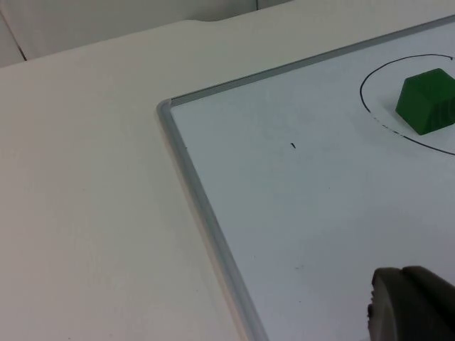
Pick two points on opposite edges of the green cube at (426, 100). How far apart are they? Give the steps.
True size ≈ 6.7 cm
Opposite edges: (418, 74), (436, 129)
Apparent size = √((436 - 418)² + (129 - 74)²) = 58 px
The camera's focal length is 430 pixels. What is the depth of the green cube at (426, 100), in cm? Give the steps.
Depth = focal length × true size / apparent size = 430 × 6.7 / 58 = 49.7 cm
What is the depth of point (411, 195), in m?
0.462
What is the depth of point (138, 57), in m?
0.679
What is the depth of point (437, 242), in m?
0.424
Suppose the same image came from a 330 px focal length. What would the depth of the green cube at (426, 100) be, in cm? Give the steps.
Depth = focal length × true size / apparent size = 330 × 6.7 / 58 = 38.1 cm
